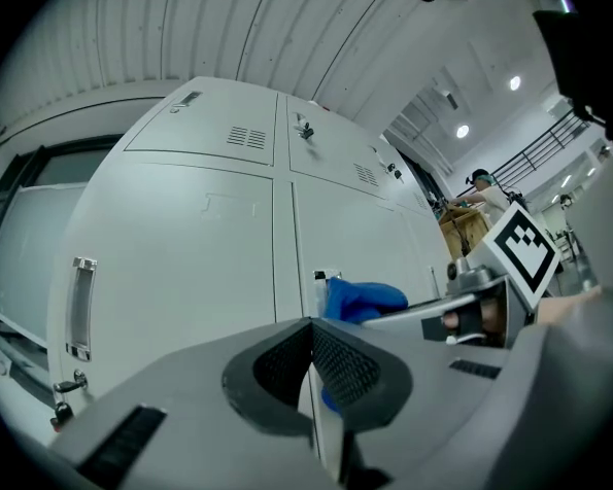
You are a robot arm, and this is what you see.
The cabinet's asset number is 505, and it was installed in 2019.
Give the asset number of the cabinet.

505

I want to know how far point (436, 197) is from the spot seen at (363, 296). Use cm. No need to be exact.

Roughly 533 cm

Would point (436, 197) be farther from the viewpoint than point (237, 129)?

Yes

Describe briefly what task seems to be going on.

Possibly opening a cabinet door with grippers

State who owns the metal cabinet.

Can't tell from the photo.

Which of these two is further from the camera: the spot seen at (363, 296), point (261, 147)?

Point (261, 147)

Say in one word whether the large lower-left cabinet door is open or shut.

Shut

Is point (319, 362) less than 20 cm from the camera?

Yes

